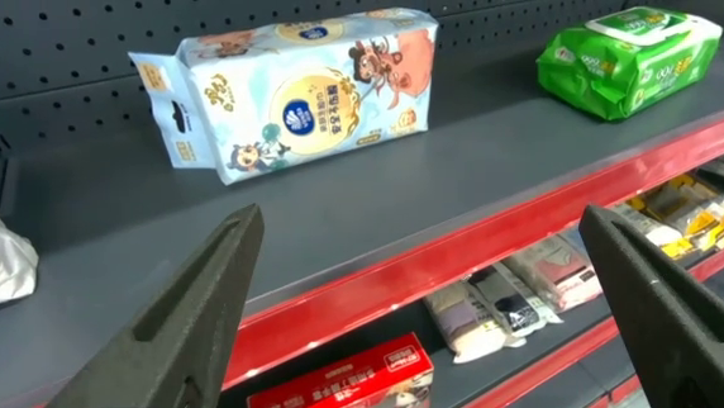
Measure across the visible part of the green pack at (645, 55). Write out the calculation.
Real size ≈ 21.2 cm
Endpoints: (547, 89), (720, 31)
Size in the image = √((720 - 547)² + (89 - 31)²) = 182 px
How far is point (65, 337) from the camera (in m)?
0.261
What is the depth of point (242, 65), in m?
0.313
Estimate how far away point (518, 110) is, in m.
0.472
